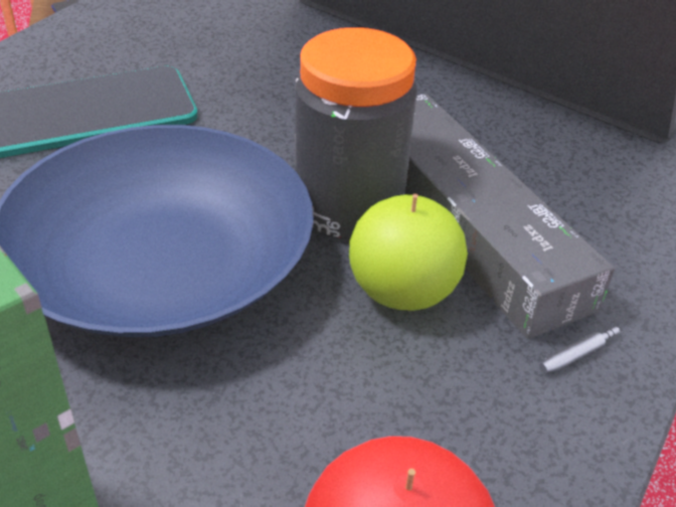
[request] At what distance from the camera does the jar seen at (353,124) appear? Reply in plain English.
[reply] Seen from the camera, the jar seen at (353,124) lies at a depth of 17.3 inches.
[request] How far do you reckon the jar seen at (353,124) is from the box seen at (505,228)? Reply in plain English.
[reply] distance from the jar seen at (353,124) to the box seen at (505,228) is roughly 4.0 inches
[request] What depth would a depth sensor at the camera report for the plug seen at (575,351)? Reply in plain English.
[reply] The distance between the camera and the plug seen at (575,351) comes out to 17.0 inches.
[request] How long would a straight line from the plug seen at (575,351) to the bowl seen at (154,228) be? Reply in plain English.
[reply] A straight line from the plug seen at (575,351) to the bowl seen at (154,228) would be 9.8 inches long.
[request] What's the depth to the bowl seen at (154,228)? Reply in plain English.
[reply] From the viewpoint of this photo, the bowl seen at (154,228) is 19.5 inches away.
[request] Where along the depth axis is the box seen at (505,228), counting from the camera? Reply in plain English.
[reply] In camera coordinates, the box seen at (505,228) has a depth of 18.1 inches.
